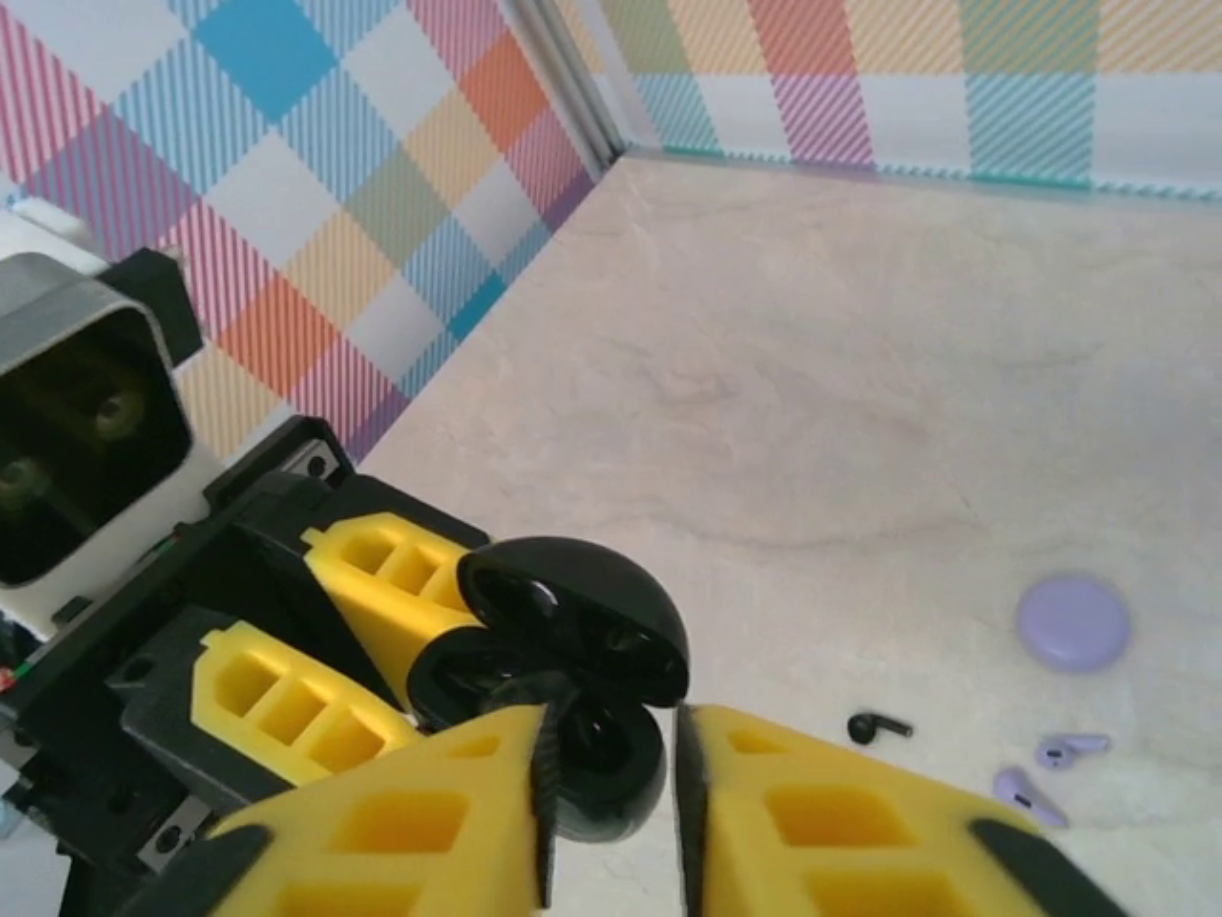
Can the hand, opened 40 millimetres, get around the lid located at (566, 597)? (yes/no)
Yes.
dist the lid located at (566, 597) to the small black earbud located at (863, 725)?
344 millimetres.
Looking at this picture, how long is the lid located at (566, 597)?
43 millimetres.
